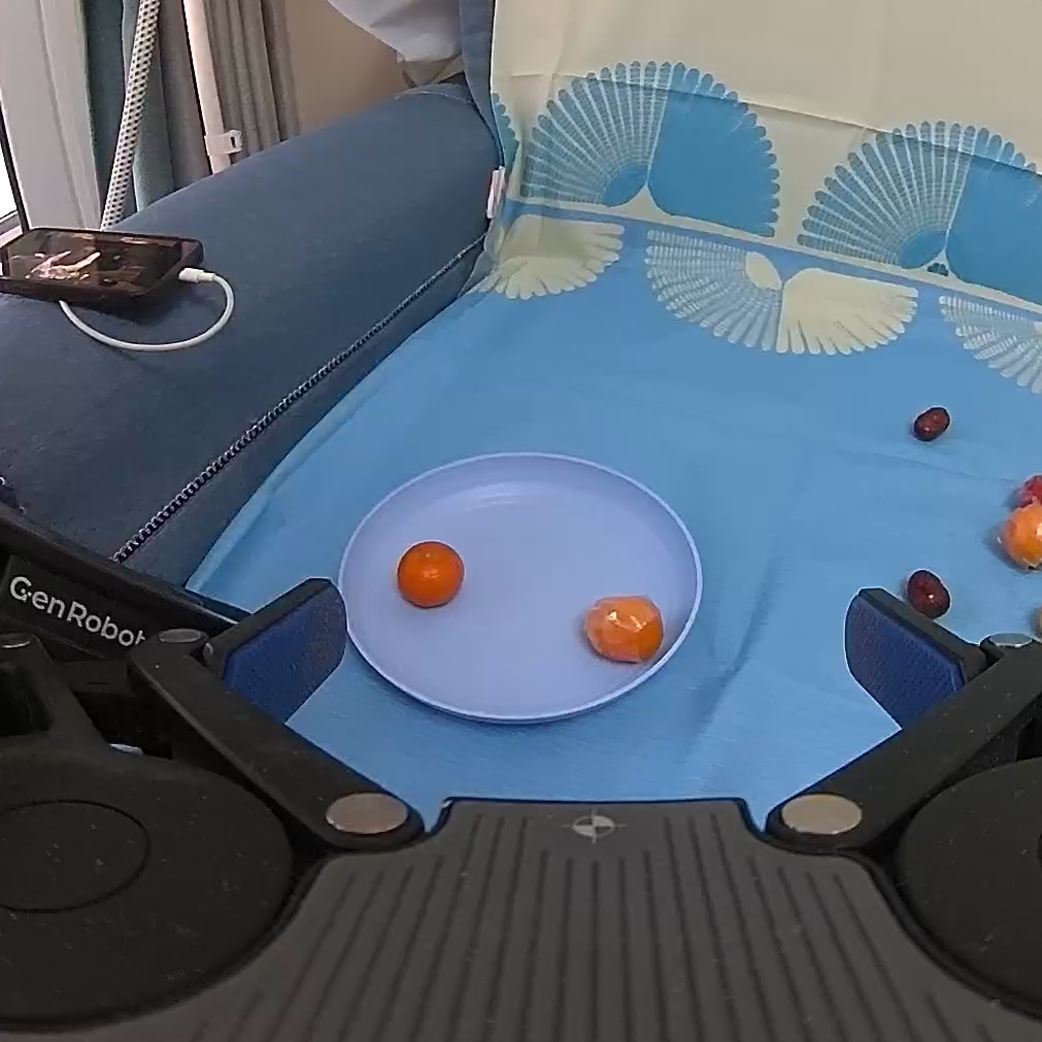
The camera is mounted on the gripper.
[request] Tell me how wide the smoother orange at x=428, y=572 is. Tell me briefly.
[reply] Measured across, the smoother orange at x=428, y=572 comes to 1.4 inches.
[request] Could you tell me how far apart the smoother orange at x=428, y=572 and the plate at x=548, y=535 really are? Tell me briefly.
[reply] The distance of the smoother orange at x=428, y=572 from the plate at x=548, y=535 is about 3.3 inches.
